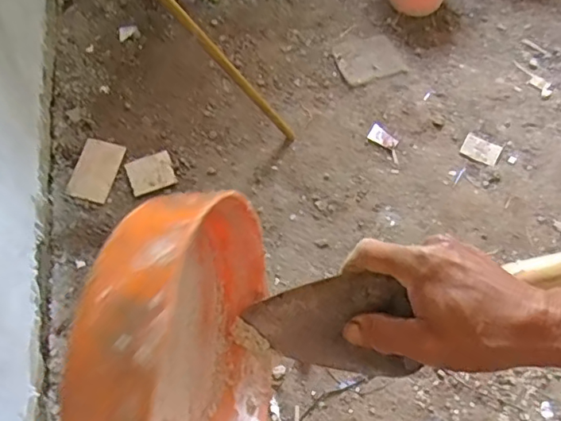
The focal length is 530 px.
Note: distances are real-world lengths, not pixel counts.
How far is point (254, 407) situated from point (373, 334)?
0.11 metres

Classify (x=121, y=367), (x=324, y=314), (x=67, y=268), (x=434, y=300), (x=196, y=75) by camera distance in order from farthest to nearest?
(x=196, y=75) → (x=67, y=268) → (x=324, y=314) → (x=434, y=300) → (x=121, y=367)

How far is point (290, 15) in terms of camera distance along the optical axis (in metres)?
1.79

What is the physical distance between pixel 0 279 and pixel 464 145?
1.25 m

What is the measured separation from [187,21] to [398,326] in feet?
3.16

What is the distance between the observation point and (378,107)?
1604 mm

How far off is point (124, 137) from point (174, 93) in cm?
22.6

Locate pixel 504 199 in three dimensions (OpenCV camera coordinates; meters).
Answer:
(0.619, -0.030, 1.456)

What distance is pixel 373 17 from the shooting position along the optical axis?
1751 mm

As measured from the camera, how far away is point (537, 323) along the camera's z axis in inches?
12.82

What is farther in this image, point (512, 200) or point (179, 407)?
point (512, 200)

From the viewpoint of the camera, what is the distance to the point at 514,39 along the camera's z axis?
1701 millimetres

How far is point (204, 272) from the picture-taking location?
39.6 cm

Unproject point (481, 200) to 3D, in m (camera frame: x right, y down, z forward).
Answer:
(0.558, -0.028, 1.458)

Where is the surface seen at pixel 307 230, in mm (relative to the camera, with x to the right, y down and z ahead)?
(76, 56, 1453)

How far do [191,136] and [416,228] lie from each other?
717mm

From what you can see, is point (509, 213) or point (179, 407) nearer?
point (179, 407)

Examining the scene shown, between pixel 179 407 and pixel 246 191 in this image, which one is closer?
pixel 179 407

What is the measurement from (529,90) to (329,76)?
61.2 centimetres

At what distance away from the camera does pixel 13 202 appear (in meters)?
1.26

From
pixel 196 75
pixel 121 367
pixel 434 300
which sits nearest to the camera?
pixel 121 367

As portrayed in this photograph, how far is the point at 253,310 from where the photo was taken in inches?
16.23

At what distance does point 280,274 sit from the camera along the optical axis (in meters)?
1.42
